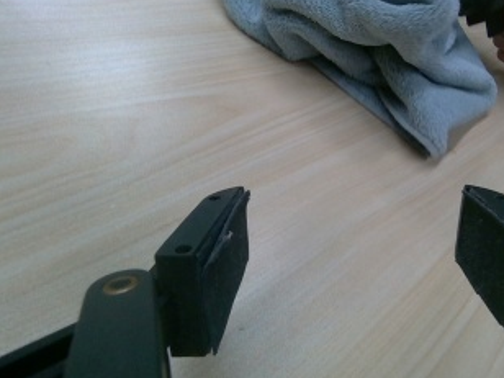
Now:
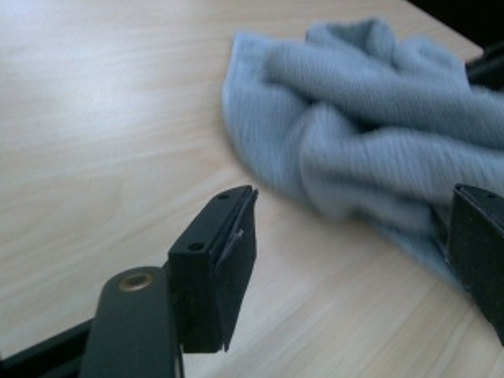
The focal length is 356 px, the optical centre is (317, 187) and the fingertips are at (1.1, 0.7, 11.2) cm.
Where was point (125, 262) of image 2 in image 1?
[141, 199]
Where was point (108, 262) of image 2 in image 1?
[124, 199]
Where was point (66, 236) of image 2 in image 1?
[80, 172]
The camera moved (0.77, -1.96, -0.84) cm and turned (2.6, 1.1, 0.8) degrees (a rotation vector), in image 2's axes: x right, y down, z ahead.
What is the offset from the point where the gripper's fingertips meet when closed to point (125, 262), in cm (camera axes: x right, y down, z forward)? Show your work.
Match in image 1: (141, 199)
Lens distortion: small
Without the rotation = (141, 199) rotated by (-2.6, -1.1, -0.8) degrees = (132, 218)
Parallax in y = 218 - 262 = -44 px
Pixels from centre = 218 - 187 = 31 px
Depth = (focal length * move down - pixels from centre * move ahead) / parallax = (356 * (-1.96) - 31 * (-0.84)) / (-44) = (-697.76 - (-26.04)) / (-44) = -671.72 / (-44) = 15.3 cm
Right of the camera = (x - centre x) * depth / focal length = (125 - 317) * 15.3 / 356 = -8.3 cm
Down from the camera = (y - centre y) * depth / focal length = (262 - 187) * 15.3 / 356 = 3.2 cm
From the fingertips = (right, down, depth) - fingertips = (-8.3, 3.2, 15.3) - (1.1, 0.7, 11.2) = (-9.4, 2.5, 4.1) cm
Would the fingertips close on that exact spot? no
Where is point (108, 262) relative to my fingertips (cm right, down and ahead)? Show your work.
Match in image 1: (124, 199)
Lens distortion: small
Without the rotation = (124, 199) rotated by (-2.6, -1.1, -0.8) degrees = (115, 218)
Parallax in y = 218 - 262 = -44 px
Pixels from centre = 218 - 187 = 31 px
Depth = (focal length * move down - pixels from centre * move ahead) / parallax = (356 * (-1.96) - 31 * (-0.84)) / (-44) = (-697.76 - (-26.04)) / (-44) = -671.72 / (-44) = 15.3 cm
Right of the camera = (x - centre x) * depth / focal length = (108 - 317) * 15.3 / 356 = -9.0 cm
Down from the camera = (y - centre y) * depth / focal length = (262 - 187) * 15.3 / 356 = 3.2 cm
From the fingertips = (right, down, depth) - fingertips = (-9.0, 3.2, 15.3) - (1.1, 0.7, 11.2) = (-10.1, 2.5, 4.1) cm
Would the fingertips close on that exact spot? no
